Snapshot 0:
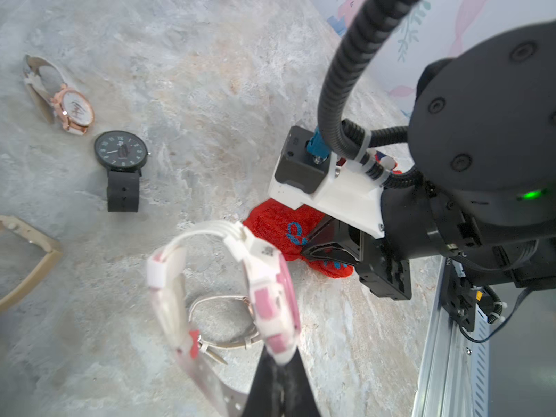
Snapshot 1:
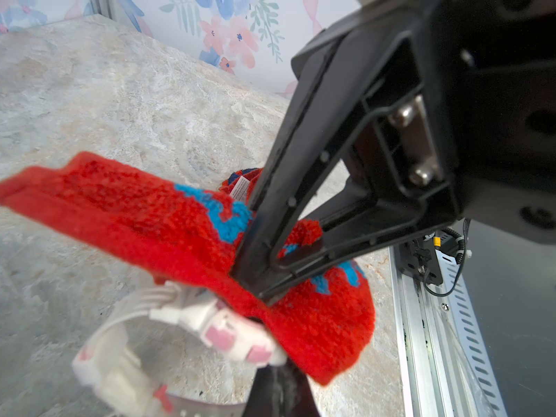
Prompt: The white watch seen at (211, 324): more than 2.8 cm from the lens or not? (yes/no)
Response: Yes.

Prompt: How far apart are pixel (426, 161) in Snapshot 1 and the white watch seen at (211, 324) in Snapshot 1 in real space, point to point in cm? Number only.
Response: 7.9

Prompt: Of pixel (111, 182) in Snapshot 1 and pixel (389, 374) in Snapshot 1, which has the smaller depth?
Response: pixel (111, 182) in Snapshot 1

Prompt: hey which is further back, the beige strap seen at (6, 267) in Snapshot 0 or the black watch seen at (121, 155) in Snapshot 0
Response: black watch

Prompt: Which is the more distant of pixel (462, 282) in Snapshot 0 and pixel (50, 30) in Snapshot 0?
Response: pixel (462, 282) in Snapshot 0

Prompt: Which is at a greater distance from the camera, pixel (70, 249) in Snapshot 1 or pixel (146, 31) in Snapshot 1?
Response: pixel (146, 31) in Snapshot 1

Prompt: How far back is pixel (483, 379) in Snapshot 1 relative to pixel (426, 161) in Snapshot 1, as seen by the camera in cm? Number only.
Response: 20.1

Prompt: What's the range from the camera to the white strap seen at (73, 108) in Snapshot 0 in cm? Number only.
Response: 20.0

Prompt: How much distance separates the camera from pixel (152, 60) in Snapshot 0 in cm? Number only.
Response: 27.8

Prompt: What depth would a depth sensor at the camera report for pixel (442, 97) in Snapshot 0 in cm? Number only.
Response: 9.8

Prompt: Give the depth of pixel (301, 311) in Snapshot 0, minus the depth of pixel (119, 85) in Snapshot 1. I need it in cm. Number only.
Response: -16.0

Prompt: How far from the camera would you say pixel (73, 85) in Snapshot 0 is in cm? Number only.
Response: 20.8

